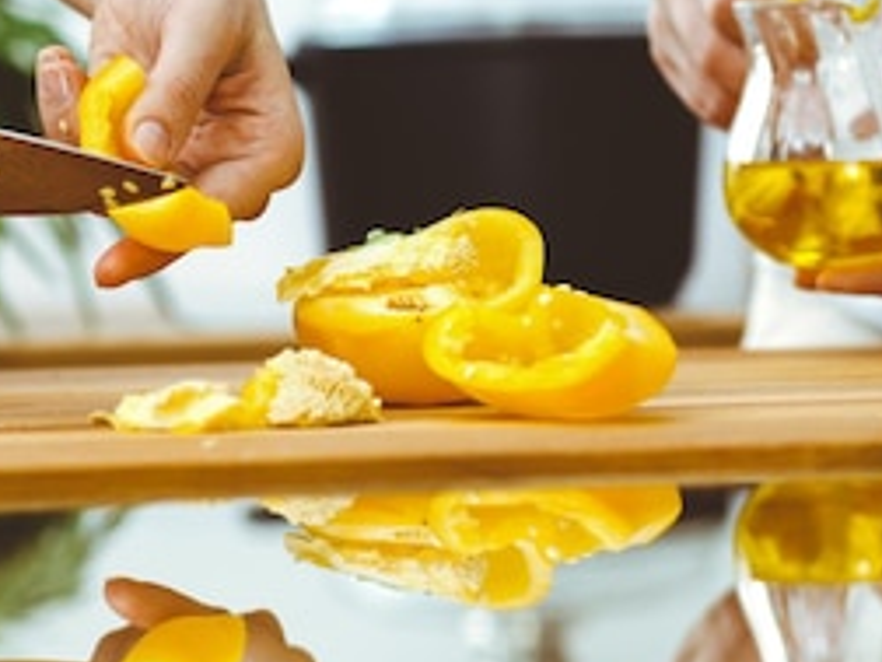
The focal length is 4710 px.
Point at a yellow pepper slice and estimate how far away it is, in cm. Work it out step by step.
Location: (411, 295)
Edge pixels: (299, 341), (540, 236)
Apparent size = sqrt((540 - 299)**2 + (341 - 236)**2) = 263 px
Actual size ~ 9.3 cm
Depth = focal length * actual size / apparent size = 4710 * 9.3 / 263 = 166.6 cm
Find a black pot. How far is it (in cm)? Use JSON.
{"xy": [505, 99], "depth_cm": 272.4}
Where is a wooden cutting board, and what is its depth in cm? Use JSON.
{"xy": [393, 453], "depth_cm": 149.1}
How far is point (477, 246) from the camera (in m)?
1.671
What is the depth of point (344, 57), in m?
2.750
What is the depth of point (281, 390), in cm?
156.8
